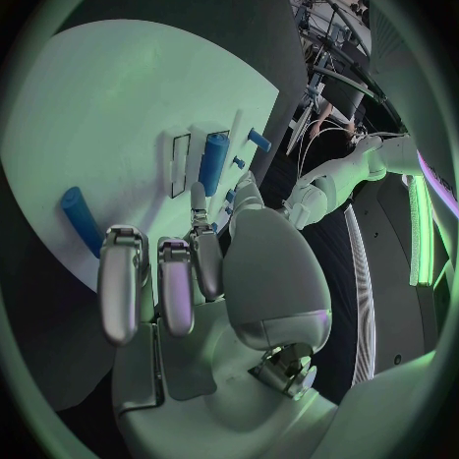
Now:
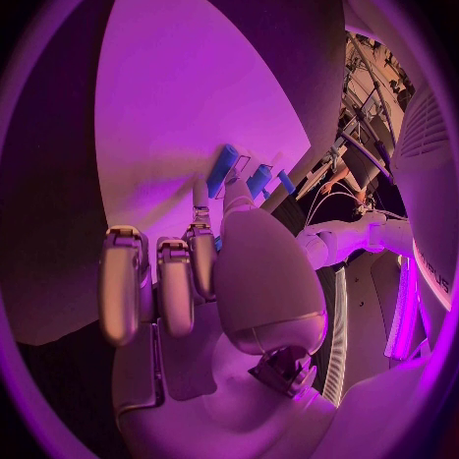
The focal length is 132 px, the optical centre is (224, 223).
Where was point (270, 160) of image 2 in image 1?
[230, 125]
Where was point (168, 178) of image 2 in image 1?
[107, 206]
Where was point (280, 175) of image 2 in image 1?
[251, 136]
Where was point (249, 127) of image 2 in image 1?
[175, 101]
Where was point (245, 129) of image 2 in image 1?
[171, 106]
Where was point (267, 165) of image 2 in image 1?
[223, 131]
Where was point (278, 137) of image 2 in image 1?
[227, 94]
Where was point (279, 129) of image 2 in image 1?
[224, 84]
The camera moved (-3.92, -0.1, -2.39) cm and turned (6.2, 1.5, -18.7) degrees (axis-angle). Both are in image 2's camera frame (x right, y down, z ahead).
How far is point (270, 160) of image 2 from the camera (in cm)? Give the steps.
Same point in image 1: (230, 125)
Lens distortion: too large to triangulate
Depth ≈ 19.7 cm
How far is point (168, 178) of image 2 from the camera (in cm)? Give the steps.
Same point in image 1: (107, 206)
Lens distortion: too large to triangulate
Depth ≈ 10.2 cm
